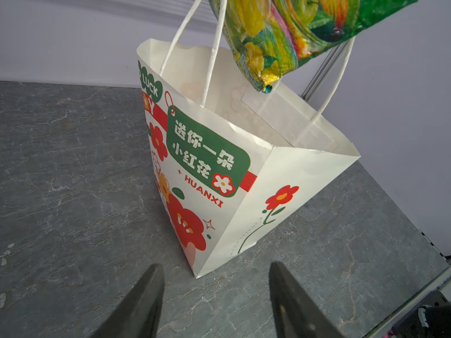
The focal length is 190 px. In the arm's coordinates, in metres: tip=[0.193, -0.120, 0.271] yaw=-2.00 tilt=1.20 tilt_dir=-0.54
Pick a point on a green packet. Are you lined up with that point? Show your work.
Green packet: pixel (278, 33)
Where the gripper would land, going straight down: (163, 322)
Gap right in the image ≈ 0.034 m
Gap up in the image ≈ 0.146 m
Image right, in the arm's axes = (cos(yaw), sin(yaw)) = (cos(-2.00), sin(-2.00)) = (-0.416, -0.909)
Image up, in the arm's axes = (-sin(yaw), cos(yaw)) = (0.909, -0.416)
Move = gap right × image right + gap up × image up = 0.034 × (-0.416, -0.909) + 0.146 × (0.909, -0.416) = (0.119, -0.092) m
Goal = tip + move = (0.193, -0.120) + (0.119, -0.092) = (0.312, -0.212) m
Length of the move = √(0.119² + (-0.092)²) = 0.150 m
Lined up (within 0.02 m)? 0.150 ≥ 0.02, so no
